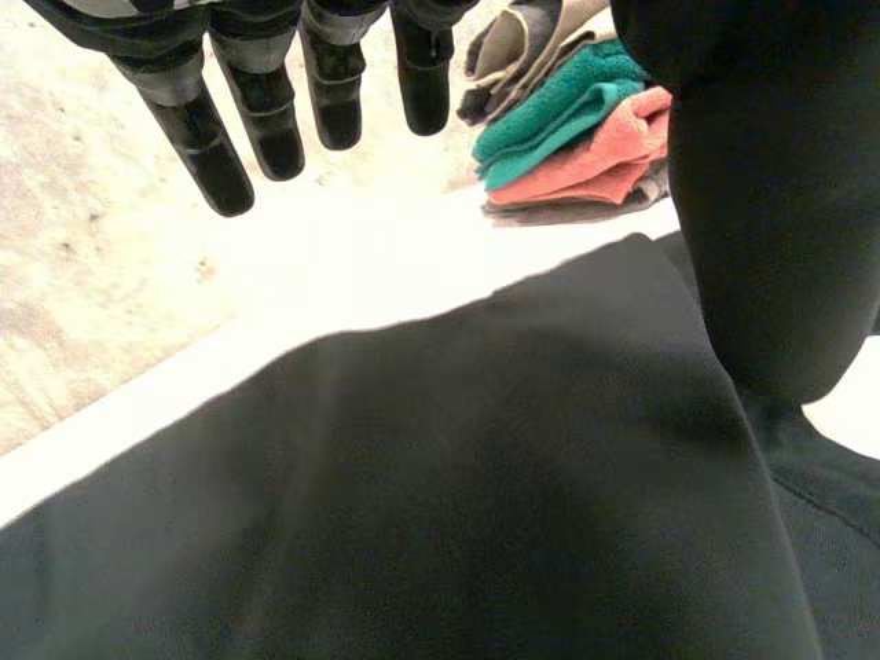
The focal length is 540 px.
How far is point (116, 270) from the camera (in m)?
0.570
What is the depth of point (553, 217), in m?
0.557
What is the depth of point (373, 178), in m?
0.801
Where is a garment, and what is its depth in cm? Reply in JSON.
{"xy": [602, 168], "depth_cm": 48.0}
